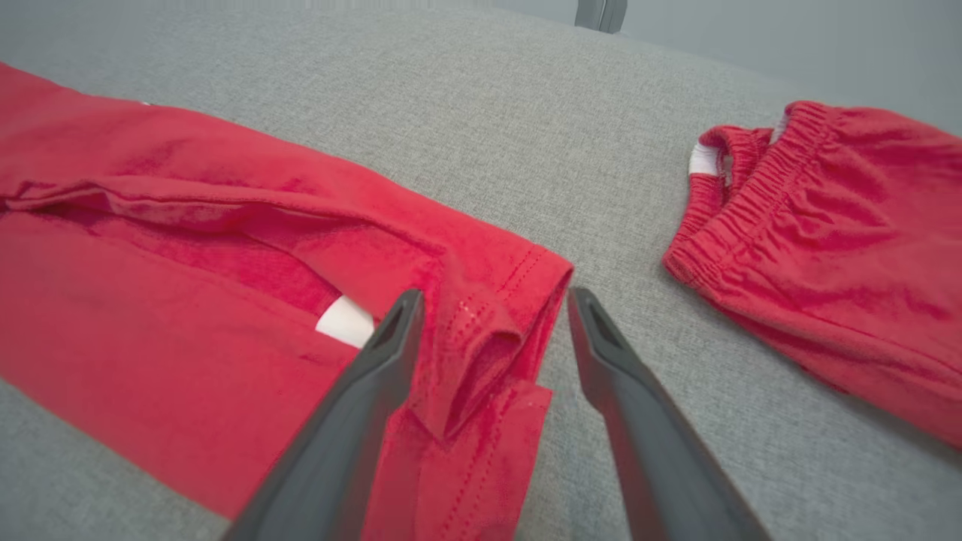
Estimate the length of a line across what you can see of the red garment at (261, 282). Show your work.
Actual size ≈ 14.0 cm
Opposite edges: (207, 505), (296, 145)
Size in pixels = √((296 - 207)² + (505 - 145)²) = 371 px
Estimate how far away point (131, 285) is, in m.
0.143
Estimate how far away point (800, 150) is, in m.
0.153
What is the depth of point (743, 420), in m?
0.126
